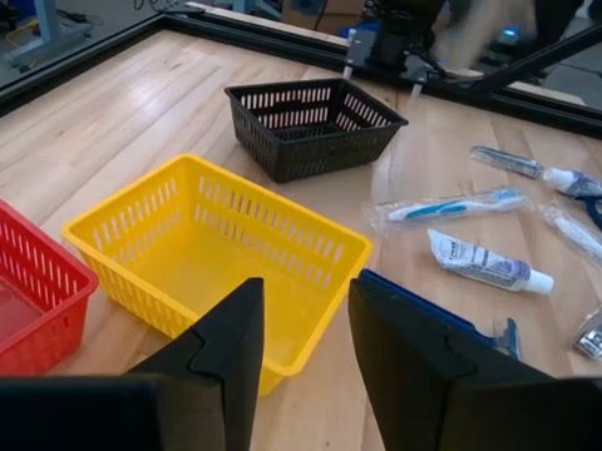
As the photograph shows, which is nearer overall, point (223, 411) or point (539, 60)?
point (223, 411)

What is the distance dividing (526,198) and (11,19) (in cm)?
329.4

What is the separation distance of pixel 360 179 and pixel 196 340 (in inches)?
14.29

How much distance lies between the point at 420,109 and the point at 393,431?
56.4 cm

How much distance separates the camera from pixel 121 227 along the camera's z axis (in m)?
0.258

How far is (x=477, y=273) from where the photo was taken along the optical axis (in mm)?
337

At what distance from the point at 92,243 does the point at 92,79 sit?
325mm

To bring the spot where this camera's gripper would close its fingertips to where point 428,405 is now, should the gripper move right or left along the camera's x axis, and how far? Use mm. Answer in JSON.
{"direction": "right", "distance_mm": 18}

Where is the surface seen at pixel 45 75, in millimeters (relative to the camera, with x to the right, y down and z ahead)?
(-282, -165, 426)

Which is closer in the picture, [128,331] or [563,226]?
[128,331]

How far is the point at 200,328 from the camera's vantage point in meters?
0.074

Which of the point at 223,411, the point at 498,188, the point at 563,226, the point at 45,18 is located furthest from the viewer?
the point at 45,18

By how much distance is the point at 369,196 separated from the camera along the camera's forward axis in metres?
0.398

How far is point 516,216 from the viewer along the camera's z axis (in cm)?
42.3

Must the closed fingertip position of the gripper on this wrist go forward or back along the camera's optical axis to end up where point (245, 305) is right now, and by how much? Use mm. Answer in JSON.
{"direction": "back", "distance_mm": 23}

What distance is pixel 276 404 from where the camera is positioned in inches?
8.91

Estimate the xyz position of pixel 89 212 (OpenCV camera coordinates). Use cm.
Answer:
(-12.4, -0.8, 23.0)

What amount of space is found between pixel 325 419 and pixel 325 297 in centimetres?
8.4

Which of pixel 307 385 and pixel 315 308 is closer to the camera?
pixel 307 385

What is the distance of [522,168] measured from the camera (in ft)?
1.620

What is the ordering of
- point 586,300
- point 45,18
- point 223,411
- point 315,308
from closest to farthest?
point 223,411 → point 315,308 → point 586,300 → point 45,18

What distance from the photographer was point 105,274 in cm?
22.4

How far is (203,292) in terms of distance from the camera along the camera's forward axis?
269 mm

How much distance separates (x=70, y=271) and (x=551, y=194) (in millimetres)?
484

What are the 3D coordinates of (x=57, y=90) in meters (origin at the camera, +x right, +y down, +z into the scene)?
(-0.274, -0.152, 0.436)

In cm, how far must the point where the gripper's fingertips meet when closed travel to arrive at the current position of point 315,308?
17.5

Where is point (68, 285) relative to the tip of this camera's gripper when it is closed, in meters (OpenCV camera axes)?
(-0.126, 0.012, 0.097)
